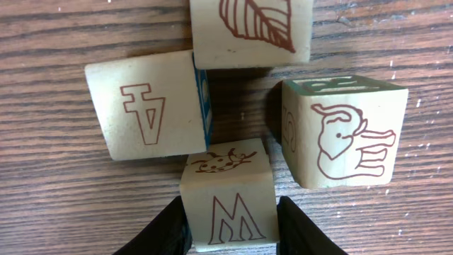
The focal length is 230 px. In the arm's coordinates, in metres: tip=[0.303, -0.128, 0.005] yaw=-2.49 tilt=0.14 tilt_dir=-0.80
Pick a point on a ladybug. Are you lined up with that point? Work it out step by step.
Ladybug: pixel (221, 163)
Where the gripper would land: (225, 209)
Offset right in the picture: about -0.002 m
Offset up in the picture: about 0.023 m
Picture right, in the arm's axes = (cos(yaw), sin(yaw)) = (cos(-2.49), sin(-2.49)) = (-0.795, -0.606)
Picture up, in the arm's axes = (-sin(yaw), cos(yaw)) = (0.606, -0.795)
Move = offset right * picture right + offset up * picture up = -0.002 * (-0.795, -0.606) + 0.023 * (0.606, -0.795) = (0.016, -0.017) m
Goal = tip + move = (0.303, -0.128) + (0.016, -0.017) = (0.319, -0.145) m
Length of the move = sqrt(0.016^2 + (-0.017)^2) = 0.023 m
Lined up (within 0.02 m)? 0.023 >= 0.02, so no
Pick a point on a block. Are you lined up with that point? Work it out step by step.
Block: pixel (148, 88)
Where the gripper would land: (225, 209)
Offset right in the picture: about -0.021 m
Offset up in the picture: about 0.052 m
Picture right, in the arm's axes = (cos(yaw), sin(yaw)) = (cos(-2.49), sin(-2.49)) = (-0.795, -0.606)
Picture up, in the arm's axes = (-sin(yaw), cos(yaw)) = (0.606, -0.795)
Move = offset right * picture right + offset up * picture up = -0.021 * (-0.795, -0.606) + 0.052 * (0.606, -0.795) = (0.048, -0.029) m
Goal = tip + move = (0.303, -0.128) + (0.048, -0.029) = (0.351, -0.157) m
Length of the move = sqrt(0.048^2 + (-0.029)^2) = 0.056 m
Lined up (within 0.02 m)? 0.056 >= 0.02, so no
